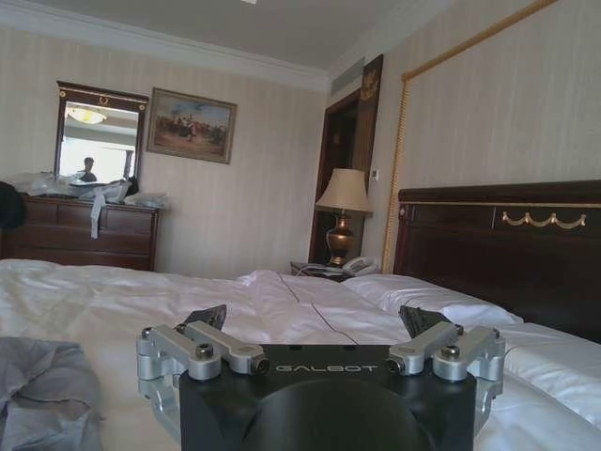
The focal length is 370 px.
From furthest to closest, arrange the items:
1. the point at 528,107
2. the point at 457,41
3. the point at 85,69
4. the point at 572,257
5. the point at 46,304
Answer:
1. the point at 85,69
2. the point at 457,41
3. the point at 528,107
4. the point at 572,257
5. the point at 46,304

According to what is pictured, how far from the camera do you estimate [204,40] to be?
11.634ft

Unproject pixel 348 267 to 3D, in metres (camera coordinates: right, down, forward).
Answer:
(0.356, 0.259, 2.480)

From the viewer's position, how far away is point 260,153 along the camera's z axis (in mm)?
3883

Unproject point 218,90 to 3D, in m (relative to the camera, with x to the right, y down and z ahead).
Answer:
(-0.786, -1.401, 3.713)

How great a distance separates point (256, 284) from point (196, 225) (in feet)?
7.375

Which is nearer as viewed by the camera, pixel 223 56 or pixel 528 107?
pixel 528 107

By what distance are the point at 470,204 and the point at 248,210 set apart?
251.1 centimetres

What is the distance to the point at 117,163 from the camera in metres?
3.447

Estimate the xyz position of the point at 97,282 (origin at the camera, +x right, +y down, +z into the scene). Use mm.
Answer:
(-803, 216, 1477)

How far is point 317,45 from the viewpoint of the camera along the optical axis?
11.218 feet

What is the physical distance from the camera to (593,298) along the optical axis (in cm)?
121.9

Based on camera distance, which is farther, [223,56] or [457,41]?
[223,56]

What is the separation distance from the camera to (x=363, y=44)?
10.416ft

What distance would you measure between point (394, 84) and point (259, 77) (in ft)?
5.453

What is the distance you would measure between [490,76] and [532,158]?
53.4 centimetres

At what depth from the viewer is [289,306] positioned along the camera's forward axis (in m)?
1.216

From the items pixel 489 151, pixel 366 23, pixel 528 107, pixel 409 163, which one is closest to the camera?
pixel 528 107

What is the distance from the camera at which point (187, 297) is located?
1.422 metres

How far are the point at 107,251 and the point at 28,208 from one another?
0.670 metres

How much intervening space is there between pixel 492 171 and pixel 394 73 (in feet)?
4.332

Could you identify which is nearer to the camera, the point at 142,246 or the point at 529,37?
the point at 529,37

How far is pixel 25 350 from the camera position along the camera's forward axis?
27.35 inches
